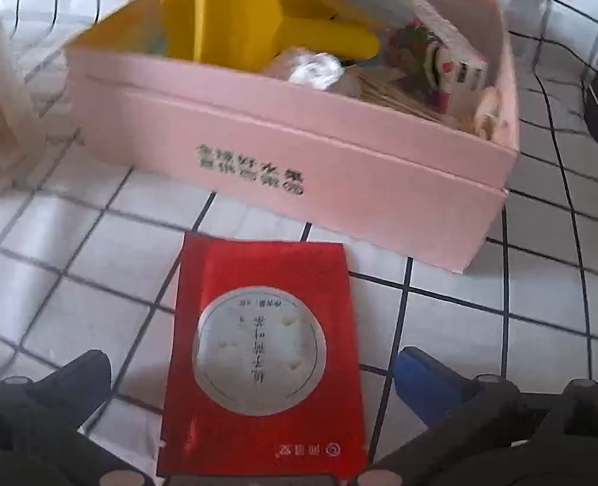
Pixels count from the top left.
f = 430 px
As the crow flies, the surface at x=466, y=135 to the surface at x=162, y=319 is 11.8cm.
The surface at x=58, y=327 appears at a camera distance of 13.7cm.
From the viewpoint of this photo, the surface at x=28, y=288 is 14.6cm away.
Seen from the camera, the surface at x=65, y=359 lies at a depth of 13.0cm.
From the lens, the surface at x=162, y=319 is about 14.6cm away.
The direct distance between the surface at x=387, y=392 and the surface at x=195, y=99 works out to 12.0cm.
